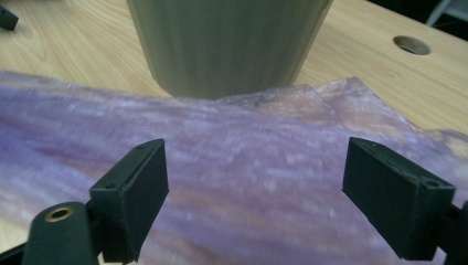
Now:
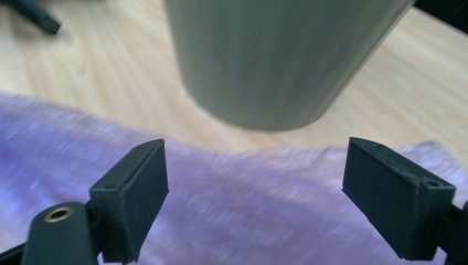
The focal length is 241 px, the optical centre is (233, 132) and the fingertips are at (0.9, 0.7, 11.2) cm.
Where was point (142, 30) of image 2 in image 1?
[101, 21]
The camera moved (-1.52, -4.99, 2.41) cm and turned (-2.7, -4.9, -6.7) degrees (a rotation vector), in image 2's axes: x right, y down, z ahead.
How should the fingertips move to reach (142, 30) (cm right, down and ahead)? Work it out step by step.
In image 1: (101, 21)
Lens distortion: small
Without the rotation = (101, 21) rotated by (2.7, 4.9, 6.7) degrees = (138, -2)
Parallax in y = -2 - 30 = -32 px
Pixels from centre = -2 - 132 = -134 px
Depth = (focal length * move down - pixels from centre * move ahead) / parallax = (241 * (-4.99) - (-134) * 2.41) / (-32) = (-1202.59 - (-322.94)) / (-32) = -879.65 / (-32) = 27.5 cm
Right of the camera = (x - centre x) * depth / focal length = (142 - 233) * 27.5 / 241 = -10.4 cm
Down from the camera = (y - centre y) * depth / focal length = (30 - 132) * 27.5 / 241 = -11.6 cm
Offset = (right, down, depth) - fingertips = (-10.4, -11.6, 27.5) - (0.9, 0.7, 11.2) = (-11.3, -12.3, 16.3) cm
Between the fingers? no
